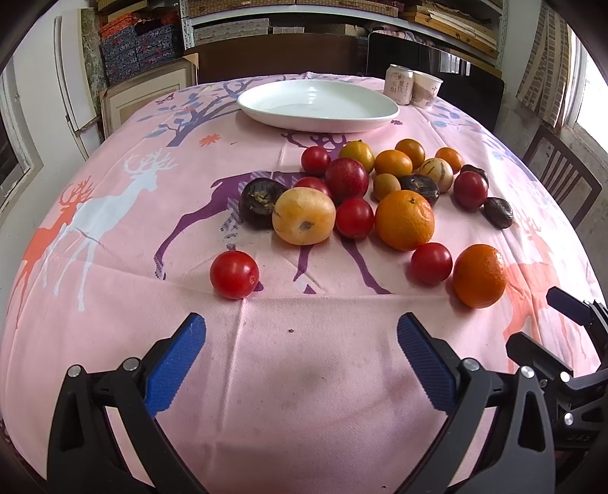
How wide does the hand have to open to take the red tomato at pixel <235, 273>? (Unit: millimeters) Roughly is fine.
Answer:
30 mm
Could you check which is nearer to the camera, the white plate or the red tomato at pixel <235, 273>?
Answer:
the red tomato
